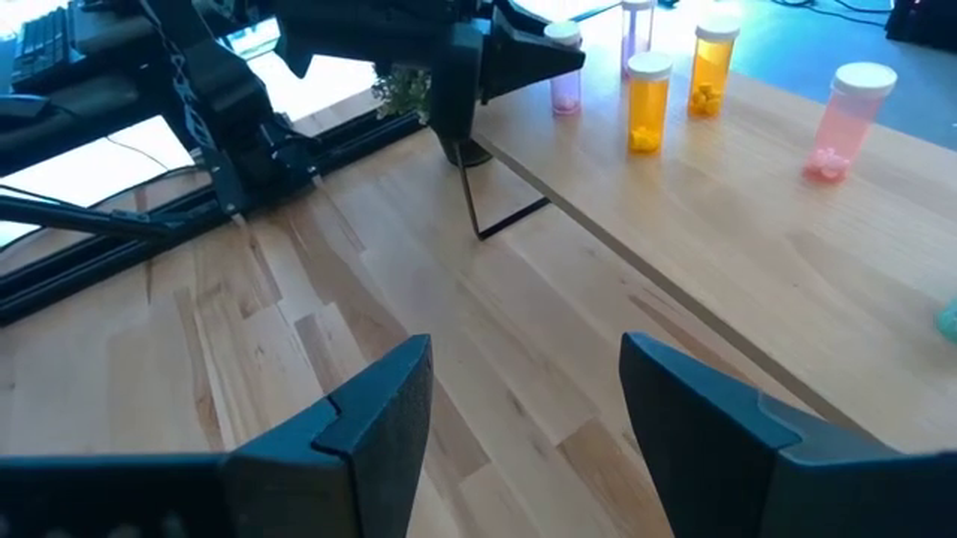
> How far does the white-capped pink medicine bottle at column 865, row 79 lie from the point of view of this shot?
244 mm
> How wide is the white-capped pink medicine bottle at column 865, row 79 from the gripper's point of view?
24 mm
